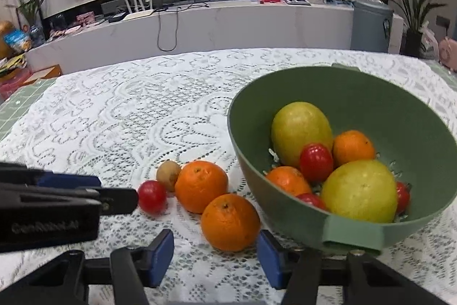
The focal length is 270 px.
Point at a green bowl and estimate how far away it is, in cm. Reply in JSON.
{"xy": [413, 142], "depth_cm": 21.0}
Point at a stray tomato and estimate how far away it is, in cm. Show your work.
Position in the image: (152, 194)
Opposite edges: (152, 180), (152, 214)
Size in pixels = 214 − 180 = 34 px
True size ≈ 3.0 cm
Depth = focal length × true size ÷ size in pixels = 270 × 3.0 ÷ 34 = 23.8 cm
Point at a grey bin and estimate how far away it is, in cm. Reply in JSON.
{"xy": [373, 16], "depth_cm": 113.4}
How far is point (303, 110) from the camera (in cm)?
23.0
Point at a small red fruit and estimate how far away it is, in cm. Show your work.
Position in the image: (317, 163)
Opposite edges: (316, 143), (316, 182)
Size in pixels = 182 − 143 = 39 px
True size ≈ 3.0 cm
Depth = focal length × true size ÷ size in pixels = 270 × 3.0 ÷ 39 = 20.8 cm
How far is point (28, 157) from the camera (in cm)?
33.7
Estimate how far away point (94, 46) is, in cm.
159.6
